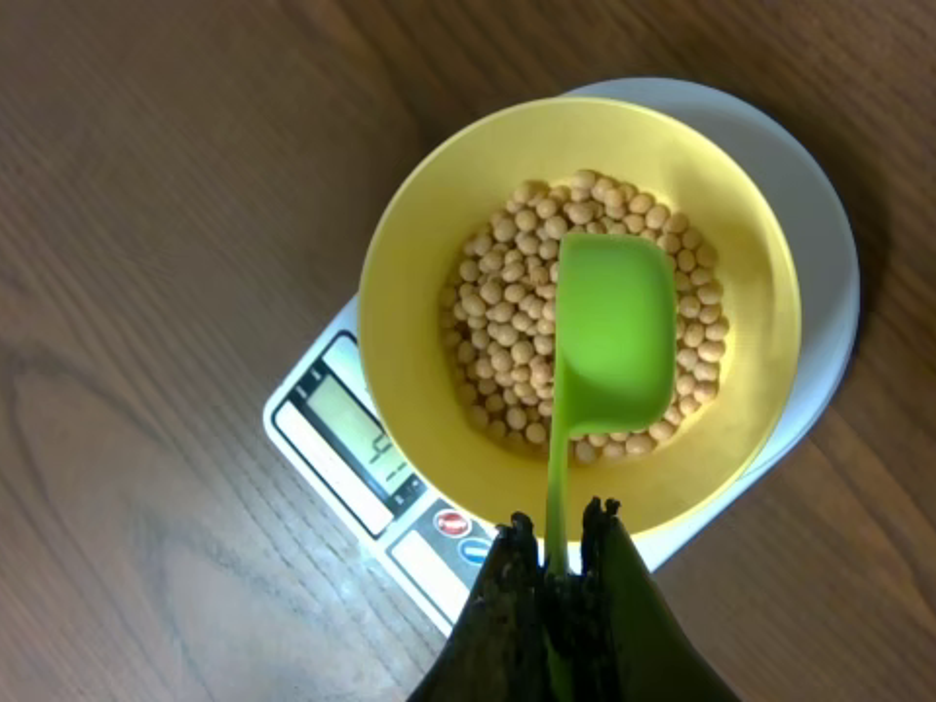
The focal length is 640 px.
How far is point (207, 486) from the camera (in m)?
0.285
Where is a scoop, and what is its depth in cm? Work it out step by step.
Position in the image: (615, 275)
Endpoints: (555, 401), (666, 407)
Apparent span = √((666 − 555)² + (407 − 401)²) = 111 px
Actual span ≈ 2.2 cm
Distance from the camera = focal length × actual span ÷ apparent span = 640 × 2.2 ÷ 111 = 12.7 cm
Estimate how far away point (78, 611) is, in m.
0.300
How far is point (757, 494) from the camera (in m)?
0.240
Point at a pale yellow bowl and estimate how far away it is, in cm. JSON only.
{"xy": [550, 137], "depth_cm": 18.2}
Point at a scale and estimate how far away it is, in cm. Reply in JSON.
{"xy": [428, 543], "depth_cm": 24.7}
